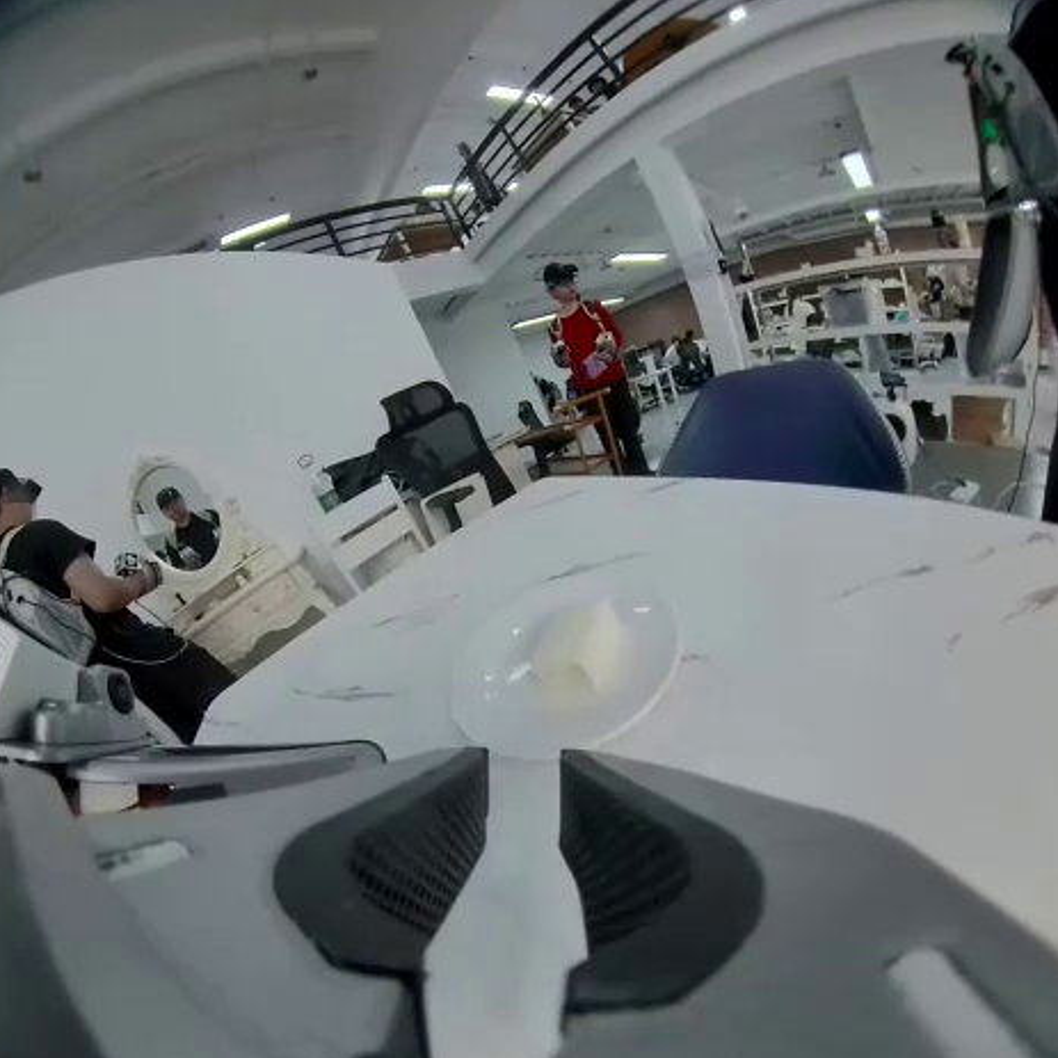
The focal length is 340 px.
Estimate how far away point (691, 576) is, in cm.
23.0
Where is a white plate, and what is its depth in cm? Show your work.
Pixel: (501, 707)
Edge pixels: (457, 721), (673, 613)
Size in the image = sqrt((673 - 457)^2 + (721 - 613)^2) = 241 px
Actual size: about 15.3 cm
Depth = focal length * actual size / size in the image = 340 * 15.3 / 241 = 21.6 cm
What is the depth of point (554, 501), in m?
0.483
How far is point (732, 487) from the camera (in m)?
0.310
